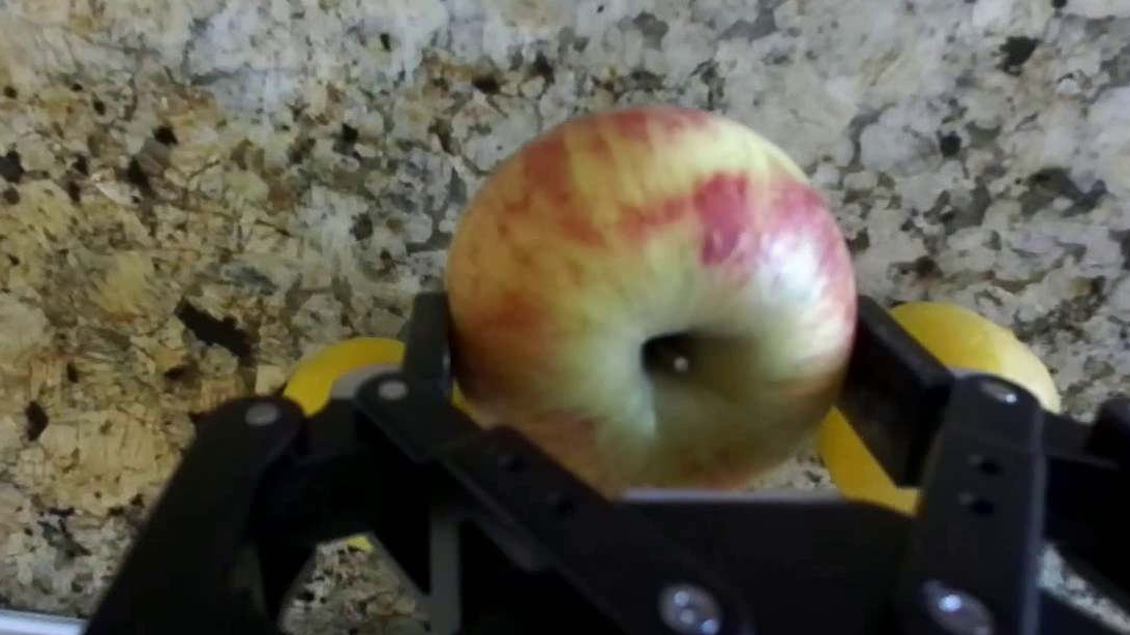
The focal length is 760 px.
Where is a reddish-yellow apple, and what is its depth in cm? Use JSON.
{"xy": [653, 275], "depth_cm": 13.0}
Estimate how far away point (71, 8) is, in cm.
23.5
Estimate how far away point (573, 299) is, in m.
0.132
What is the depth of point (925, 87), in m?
0.214
